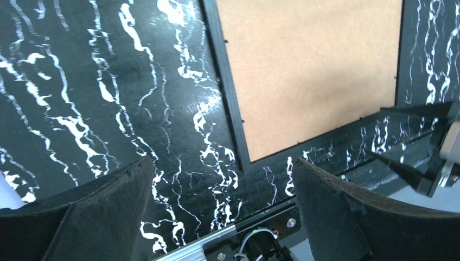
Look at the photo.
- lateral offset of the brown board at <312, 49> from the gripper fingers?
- 13.2 cm to the right
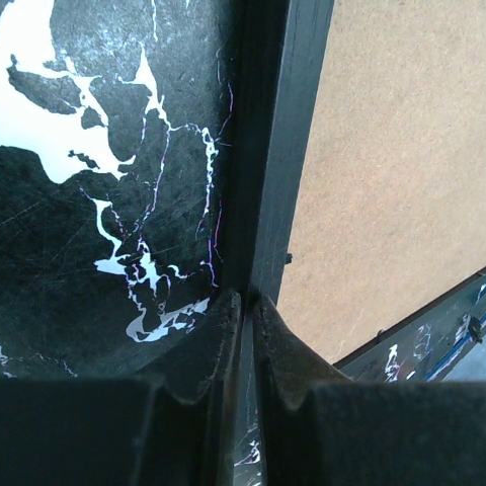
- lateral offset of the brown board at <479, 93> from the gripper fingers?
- 9.9 cm to the right
